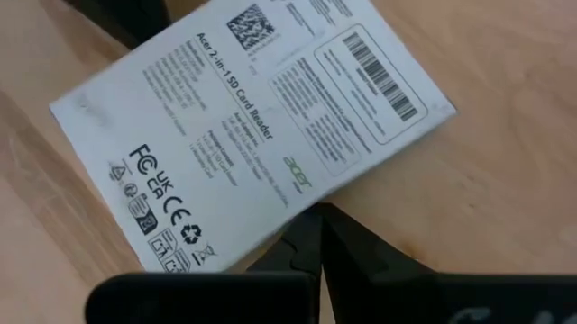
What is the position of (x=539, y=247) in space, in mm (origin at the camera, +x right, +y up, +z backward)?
(90, -31, -104)

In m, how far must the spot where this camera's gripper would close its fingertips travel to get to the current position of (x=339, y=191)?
0.012

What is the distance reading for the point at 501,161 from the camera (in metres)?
0.109

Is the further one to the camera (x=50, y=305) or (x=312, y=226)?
(x=50, y=305)

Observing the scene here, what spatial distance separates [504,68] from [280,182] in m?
0.101

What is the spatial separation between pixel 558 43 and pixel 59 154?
212 millimetres

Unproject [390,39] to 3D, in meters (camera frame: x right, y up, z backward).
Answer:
(0.034, 0.041, -0.096)

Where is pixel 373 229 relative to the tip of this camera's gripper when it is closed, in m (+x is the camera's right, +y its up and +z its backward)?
(0.021, -0.007, -0.001)

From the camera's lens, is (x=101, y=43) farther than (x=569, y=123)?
Yes

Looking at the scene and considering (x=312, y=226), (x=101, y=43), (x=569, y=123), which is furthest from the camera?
(x=101, y=43)

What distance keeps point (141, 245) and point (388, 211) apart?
8.6 cm

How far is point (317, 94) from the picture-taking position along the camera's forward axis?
9.5 cm

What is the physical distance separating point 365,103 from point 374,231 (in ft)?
0.160

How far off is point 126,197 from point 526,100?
150mm

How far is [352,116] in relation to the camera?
9.4 centimetres

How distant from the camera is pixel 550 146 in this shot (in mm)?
109

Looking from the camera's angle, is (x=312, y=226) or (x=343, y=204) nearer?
(x=312, y=226)

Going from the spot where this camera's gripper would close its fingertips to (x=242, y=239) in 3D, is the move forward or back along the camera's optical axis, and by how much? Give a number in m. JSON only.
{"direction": "back", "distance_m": 0.018}

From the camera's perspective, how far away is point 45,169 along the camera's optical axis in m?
0.126

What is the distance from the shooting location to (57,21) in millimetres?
138

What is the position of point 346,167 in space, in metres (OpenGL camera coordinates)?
(0.018, -0.002, -0.092)

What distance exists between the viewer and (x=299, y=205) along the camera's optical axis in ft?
0.300

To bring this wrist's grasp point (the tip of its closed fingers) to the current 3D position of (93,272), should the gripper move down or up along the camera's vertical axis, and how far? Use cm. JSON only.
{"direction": "down", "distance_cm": 2.6}

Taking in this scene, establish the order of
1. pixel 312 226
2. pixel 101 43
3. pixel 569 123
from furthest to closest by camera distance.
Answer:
pixel 101 43 → pixel 569 123 → pixel 312 226

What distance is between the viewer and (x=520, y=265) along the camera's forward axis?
104mm

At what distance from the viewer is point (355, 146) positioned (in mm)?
93

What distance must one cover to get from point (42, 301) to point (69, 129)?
0.076 m
